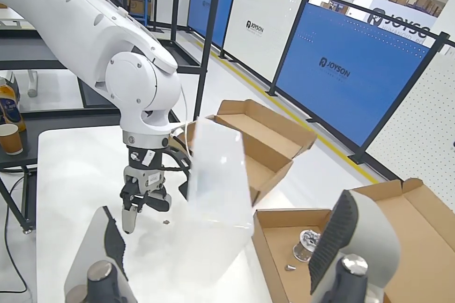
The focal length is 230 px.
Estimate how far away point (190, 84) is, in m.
2.41
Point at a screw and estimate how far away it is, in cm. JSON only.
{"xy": [287, 266], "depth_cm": 47.4}
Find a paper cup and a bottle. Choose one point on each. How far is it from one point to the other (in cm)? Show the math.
Paper cup: at (5, 137), depth ≈ 74.1 cm
Bottle: at (7, 103), depth ≈ 80.4 cm
Offset in the image plane ≈ 16.2 cm
Depth offset = 80.4 - 74.1 = 6.3 cm
Distance = sqrt(offset in the image plane^2 + depth offset^2) = sqrt(16.2^2 + 6.3^2) = 17.4 cm
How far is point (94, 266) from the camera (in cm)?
7.9
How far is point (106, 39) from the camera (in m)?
0.28
